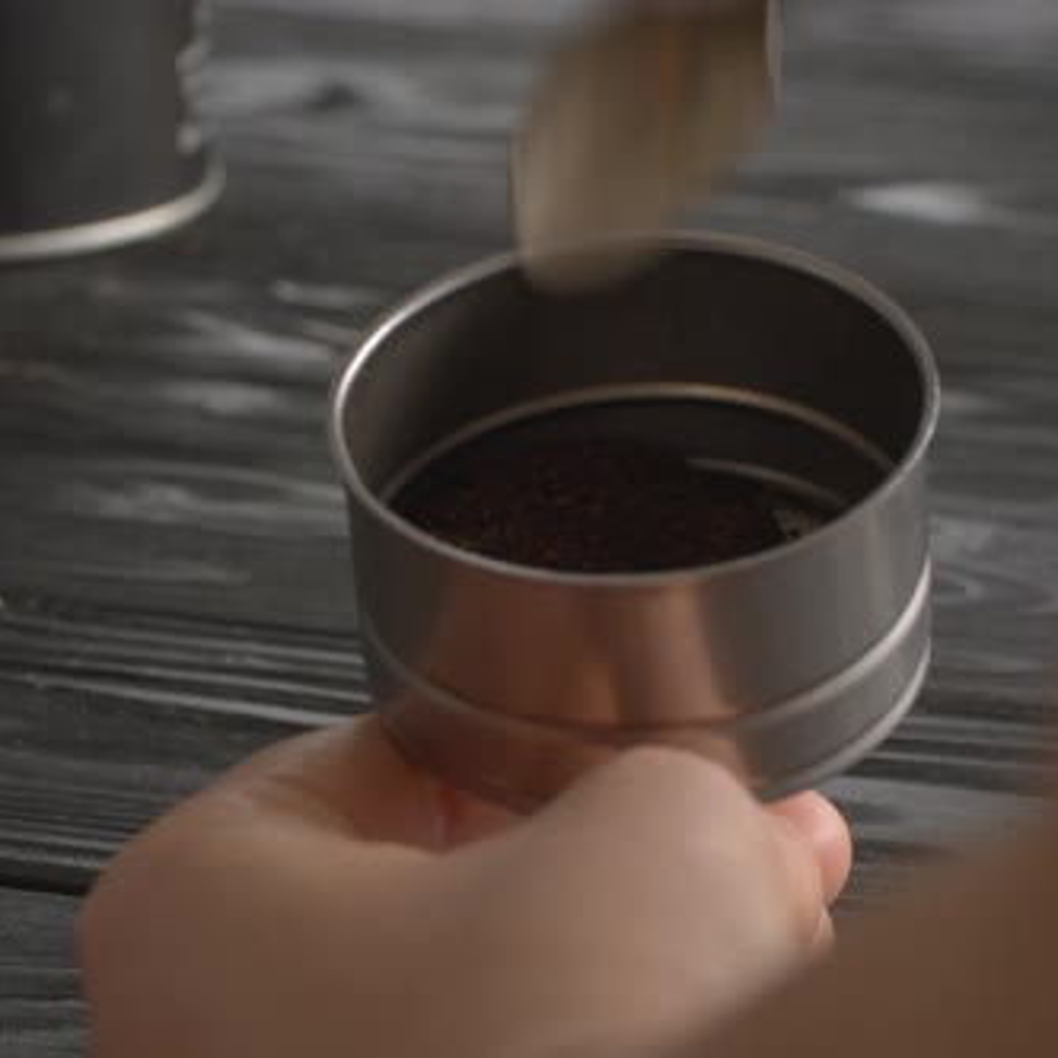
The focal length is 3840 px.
> Find the distance between the stainless steel moka pot funnel at column 664, row 632 and the camera.
41.3 cm.
> Would you say the rim of metal funnel at column 661, row 246 is behind the surface at column 33, row 613, depth-wise, from the camera's view? Reply YES or NO.
NO.
> Which one's further back, the surface at column 673, row 635 or the surface at column 109, row 807?
The surface at column 109, row 807.
> Tell me the distance between the surface at column 109, row 807 and the surface at column 33, row 613.
5.5 cm.
> How far does the camera sit from the surface at column 693, row 476?
47.8 cm.
> If you stretched a string from the stainless steel moka pot funnel at column 664, row 632 straight to the rim of metal funnel at column 661, row 246, how long would it be?
6.9 cm.
